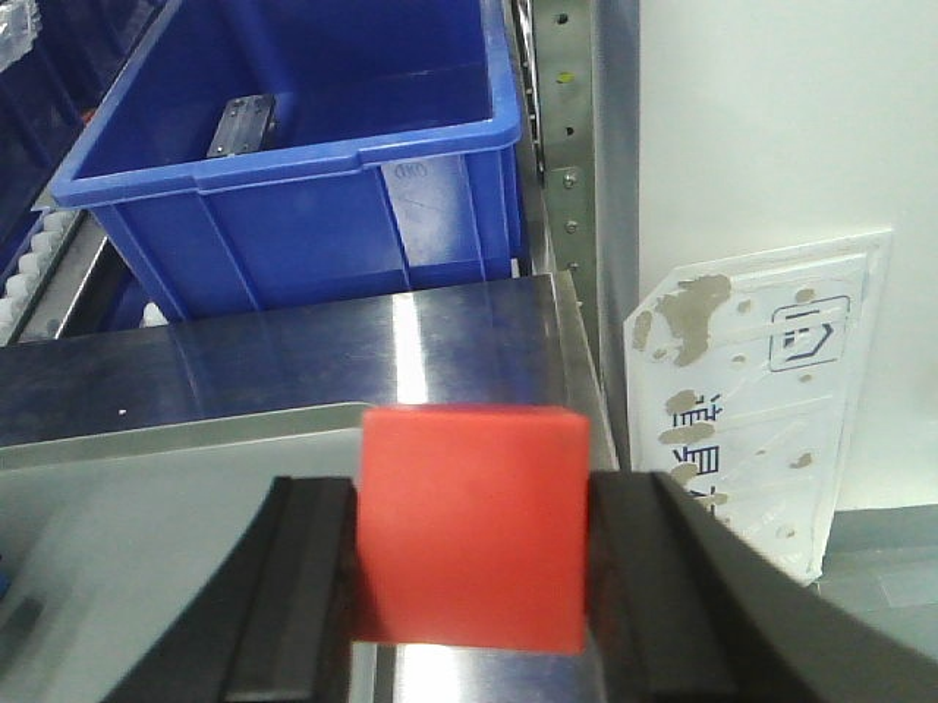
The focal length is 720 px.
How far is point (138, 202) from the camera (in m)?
0.537
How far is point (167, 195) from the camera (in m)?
0.533
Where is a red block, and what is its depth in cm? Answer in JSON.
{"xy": [474, 494], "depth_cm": 10.4}
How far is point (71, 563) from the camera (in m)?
0.418
